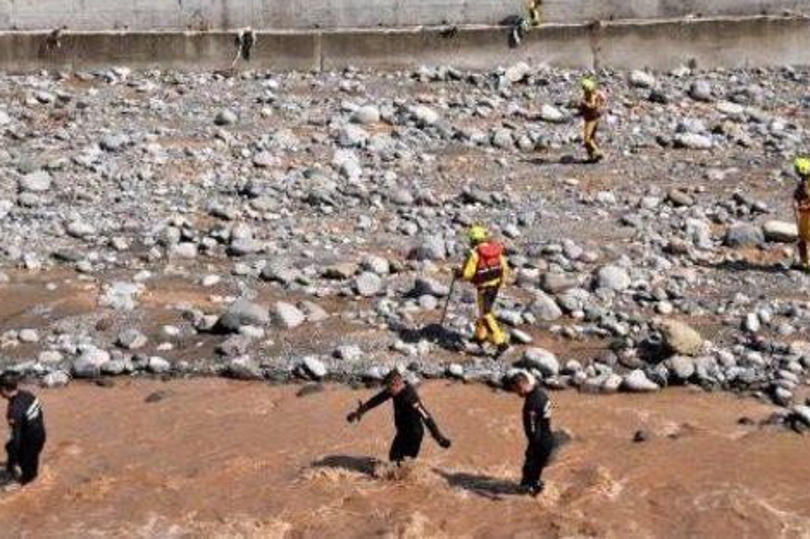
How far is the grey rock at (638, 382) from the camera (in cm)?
1224.2
